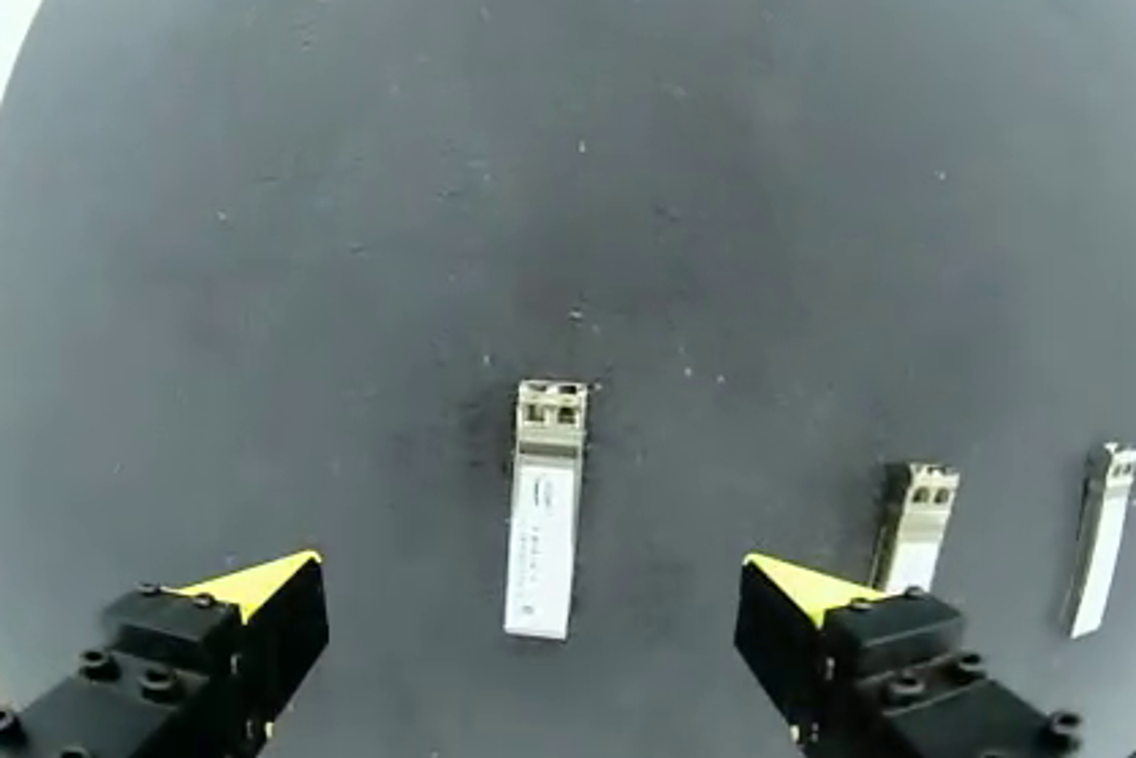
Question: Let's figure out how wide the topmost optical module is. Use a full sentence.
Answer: The real-world width of the topmost optical module is close to 1.4 centimeters.

